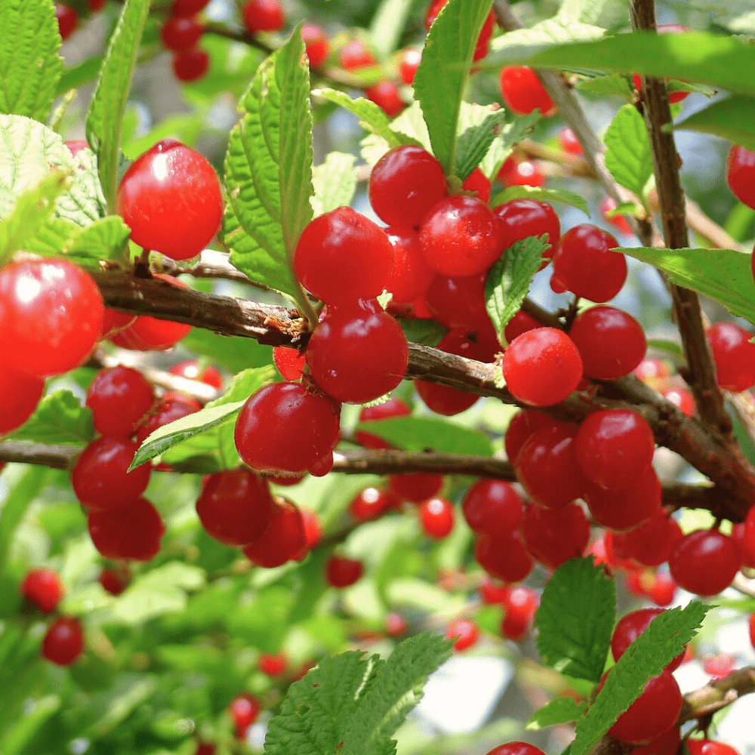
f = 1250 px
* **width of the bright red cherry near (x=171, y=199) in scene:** 1.2 centimeters
